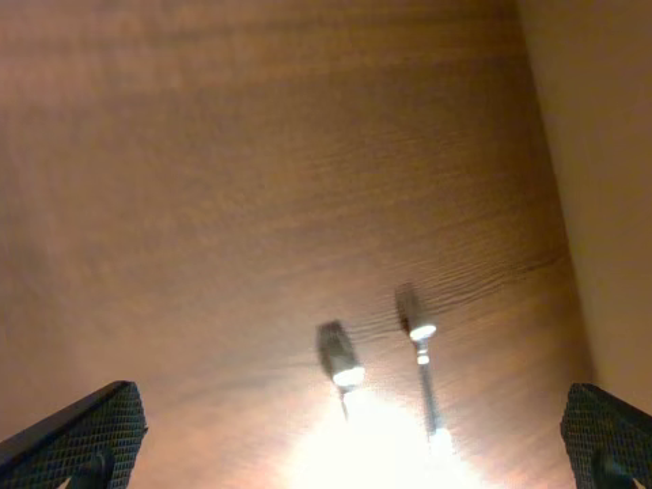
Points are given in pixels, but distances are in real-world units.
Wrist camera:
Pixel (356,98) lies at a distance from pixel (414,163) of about 9 cm.
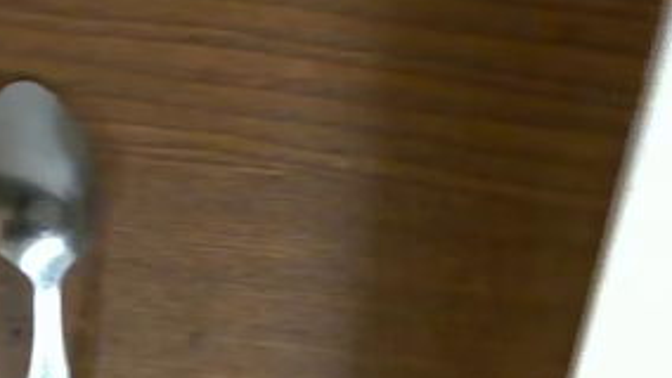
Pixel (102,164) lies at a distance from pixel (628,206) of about 12 cm.
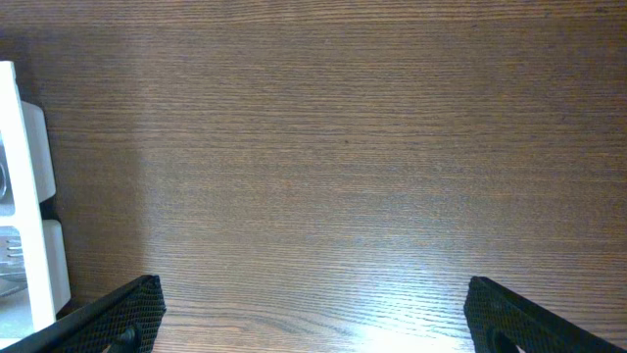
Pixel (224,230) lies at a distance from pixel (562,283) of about 30 cm.
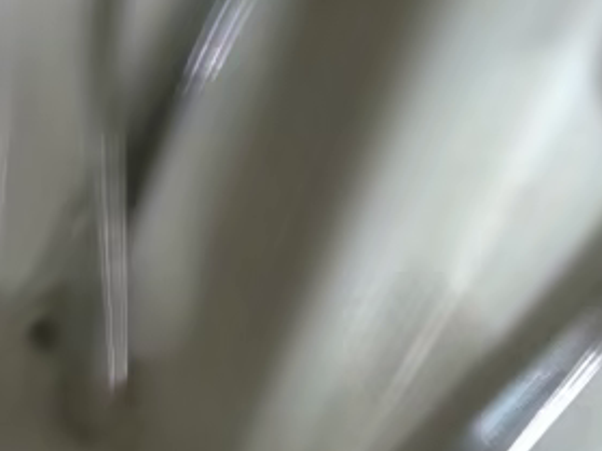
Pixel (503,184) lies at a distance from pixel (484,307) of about 3 cm.
